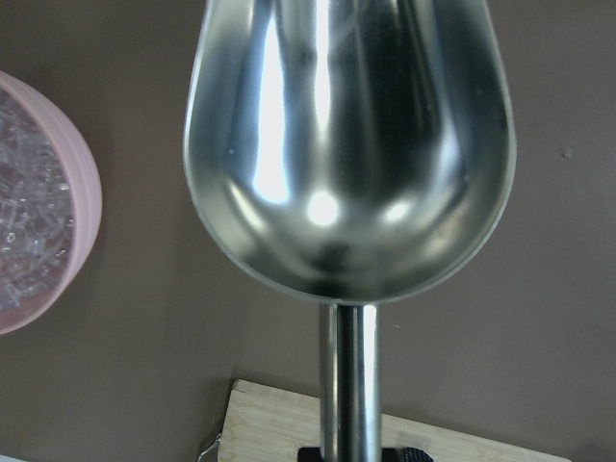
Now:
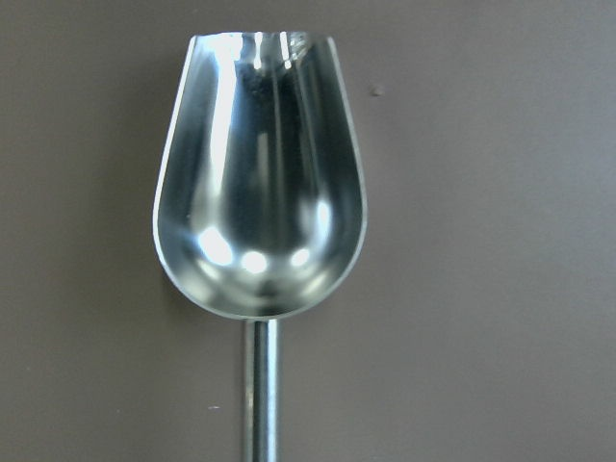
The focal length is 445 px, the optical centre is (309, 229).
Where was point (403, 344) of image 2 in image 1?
[536, 328]
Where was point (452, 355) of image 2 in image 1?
[564, 343]
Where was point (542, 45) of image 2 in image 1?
out of view
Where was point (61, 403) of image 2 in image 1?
[310, 309]
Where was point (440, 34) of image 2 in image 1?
out of view
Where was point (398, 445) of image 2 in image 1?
[510, 384]
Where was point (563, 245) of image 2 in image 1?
out of view
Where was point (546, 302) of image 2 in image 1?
out of view
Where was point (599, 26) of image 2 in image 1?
out of view
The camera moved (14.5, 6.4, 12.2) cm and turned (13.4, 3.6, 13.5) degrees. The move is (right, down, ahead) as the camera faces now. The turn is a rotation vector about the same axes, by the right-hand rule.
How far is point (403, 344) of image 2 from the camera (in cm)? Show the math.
In image 1: (536, 328)
Lens distortion: small
Corrected for the turn = (536, 328) rotated by (-13.4, -3.6, -13.5) degrees = (545, 382)
Shift in x = 545 - 403 = 142 px
Pixels from centre = 545 - 309 = 236 px
Depth = (focal length × move right - pixels from centre × move ahead) / shift = (445 × 14.5 - 236 × 12.2) / 142 = (6452.5 - 2879.2) / 142 = 3573.3 / 142 = 25.2 cm
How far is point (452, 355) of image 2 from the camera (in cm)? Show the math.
In image 1: (564, 343)
Lens distortion: small
Corrected for the turn = (564, 343) rotated by (-13.4, -3.6, -13.5) degrees = (578, 391)
Shift in x = 578 - 452 = 126 px
Pixels from centre = 578 - 309 = 269 px
Depth = (focal length × move right - pixels from centre × move ahead) / shift = (445 × 14.5 - 269 × 12.2) / 126 = (6452.5 - 3281.8) / 126 = 3170.7 / 126 = 25.2 cm
